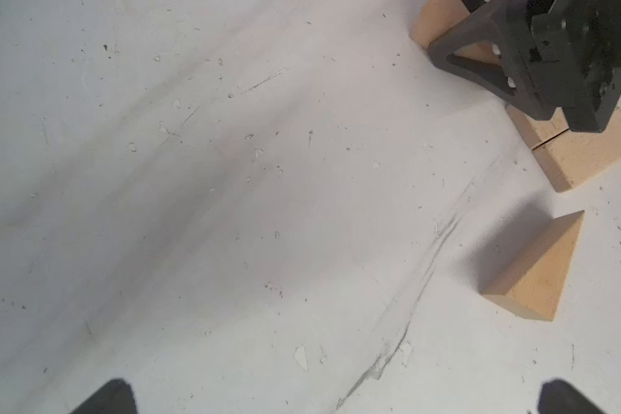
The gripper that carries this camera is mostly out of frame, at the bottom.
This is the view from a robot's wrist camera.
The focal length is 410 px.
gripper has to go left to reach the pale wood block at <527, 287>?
No.
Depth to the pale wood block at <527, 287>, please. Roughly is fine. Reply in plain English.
The estimated depth of the pale wood block at <527, 287> from the camera is 0.20 metres.
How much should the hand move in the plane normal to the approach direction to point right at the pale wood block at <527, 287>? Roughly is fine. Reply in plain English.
The in-plane displacement from the gripper axis to the pale wood block at <527, 287> amounts to 0.09 metres to the right and 0.05 metres down.
